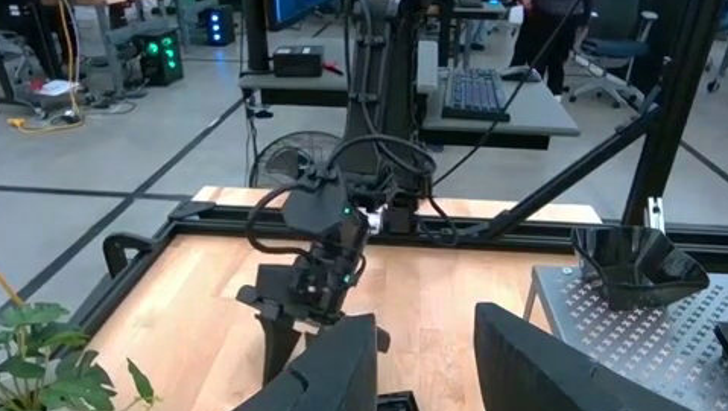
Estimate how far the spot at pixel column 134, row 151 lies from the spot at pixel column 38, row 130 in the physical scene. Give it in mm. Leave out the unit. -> 1060
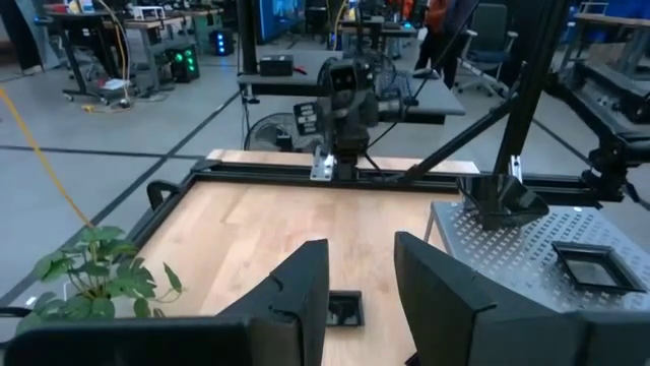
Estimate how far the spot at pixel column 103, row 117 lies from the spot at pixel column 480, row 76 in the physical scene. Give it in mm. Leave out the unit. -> 4837
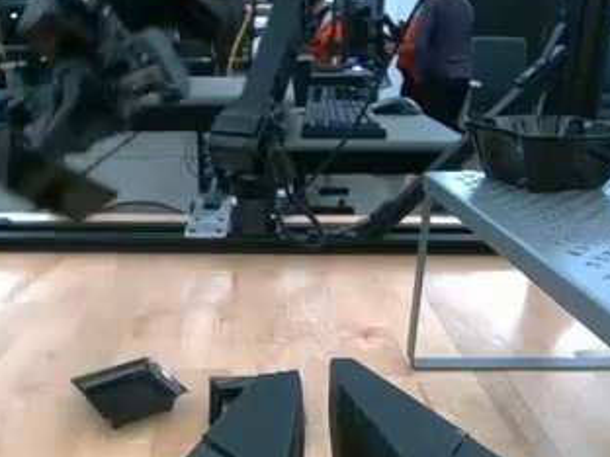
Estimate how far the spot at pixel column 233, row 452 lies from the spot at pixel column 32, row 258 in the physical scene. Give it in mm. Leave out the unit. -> 747
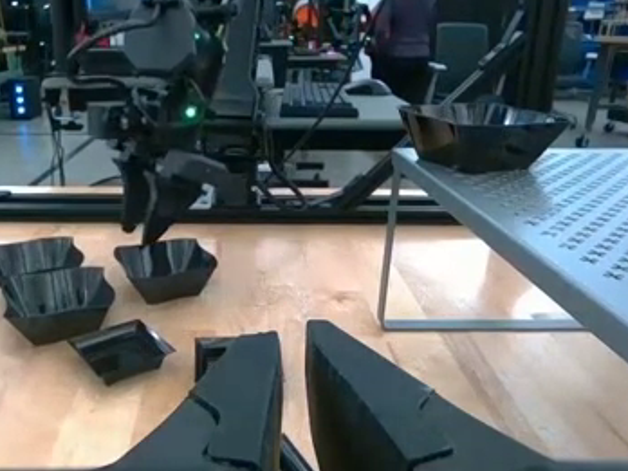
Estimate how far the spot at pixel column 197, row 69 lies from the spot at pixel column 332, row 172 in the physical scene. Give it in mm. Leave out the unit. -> 626
